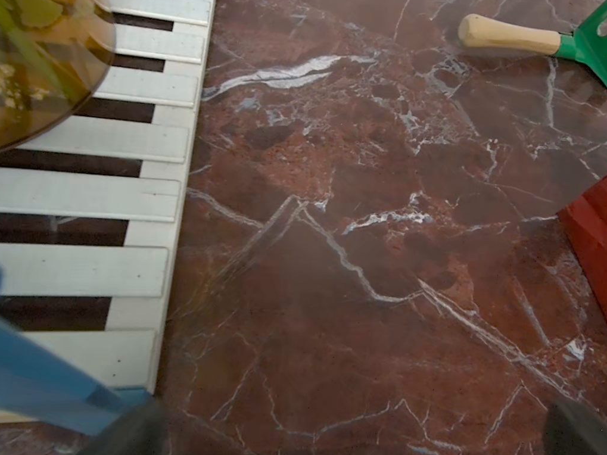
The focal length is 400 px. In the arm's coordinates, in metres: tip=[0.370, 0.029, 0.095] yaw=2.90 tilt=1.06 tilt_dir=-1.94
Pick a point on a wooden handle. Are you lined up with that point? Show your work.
Wooden handle: at (481, 30)
Spot straight below the gripper: (305, 445)
Gap right in the image: about 0.110 m
Gap up in the image: about 0.248 m
Image right, in the arm's axes = (cos(yaw), sin(yaw)) = (cos(2.90), sin(2.90)) = (-0.971, 0.239)
Image up, in the arm's axes = (-sin(yaw), cos(yaw)) = (-0.239, -0.971)
Move = gap right * image right + gap up * image up = 0.110 * (-0.971, 0.239) + 0.248 * (-0.239, -0.971) = (-0.166, -0.215) m
Target = tip + move = (0.370, 0.029) + (-0.166, -0.215) = (0.204, -0.186) m
Length of the move = sqrt((-0.166)^2 + (-0.215)^2) = 0.272 m
Lined up (within 0.02 m)? 0.272 >= 0.02, so no
